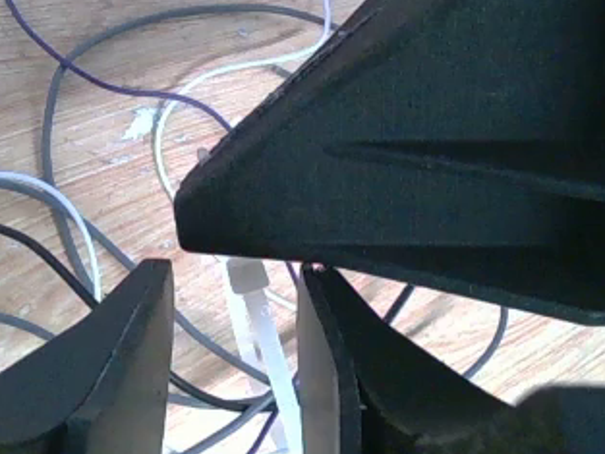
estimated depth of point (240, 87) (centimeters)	27
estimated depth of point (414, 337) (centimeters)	29
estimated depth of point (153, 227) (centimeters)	24
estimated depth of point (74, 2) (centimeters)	24
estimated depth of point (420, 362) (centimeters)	9
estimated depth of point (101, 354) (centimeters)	9
